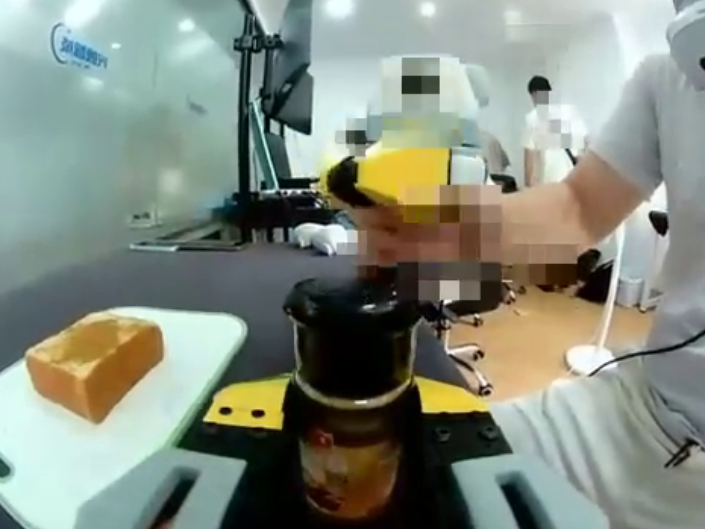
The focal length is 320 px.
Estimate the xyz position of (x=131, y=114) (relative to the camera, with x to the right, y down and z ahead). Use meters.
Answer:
(-0.679, -0.453, 0.731)

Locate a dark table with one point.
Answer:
(28,334)

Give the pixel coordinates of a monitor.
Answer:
[293,46]

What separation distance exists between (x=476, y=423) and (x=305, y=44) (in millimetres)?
774

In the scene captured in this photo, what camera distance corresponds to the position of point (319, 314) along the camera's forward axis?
0.08 metres

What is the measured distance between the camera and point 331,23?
2.11 meters

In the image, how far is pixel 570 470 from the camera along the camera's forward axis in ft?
0.81

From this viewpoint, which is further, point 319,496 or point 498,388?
point 498,388

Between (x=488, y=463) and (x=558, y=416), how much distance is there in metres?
0.39

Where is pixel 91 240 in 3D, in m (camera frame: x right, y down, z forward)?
(-0.671, -0.051, 0.624)

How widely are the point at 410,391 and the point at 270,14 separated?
8.725 ft

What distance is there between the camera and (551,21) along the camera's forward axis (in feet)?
5.34

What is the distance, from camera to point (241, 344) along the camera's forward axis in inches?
10.37

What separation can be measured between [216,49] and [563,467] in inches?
76.83

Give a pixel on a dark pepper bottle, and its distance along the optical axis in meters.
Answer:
[352,425], 0.082 meters

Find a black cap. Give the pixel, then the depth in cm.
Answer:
[354, 306], 8.1 cm

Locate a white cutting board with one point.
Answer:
[43, 455]

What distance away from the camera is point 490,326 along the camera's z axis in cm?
186.8

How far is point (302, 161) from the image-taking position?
299.8cm

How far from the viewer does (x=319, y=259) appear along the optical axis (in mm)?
572

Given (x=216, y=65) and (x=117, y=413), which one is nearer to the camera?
(x=117, y=413)
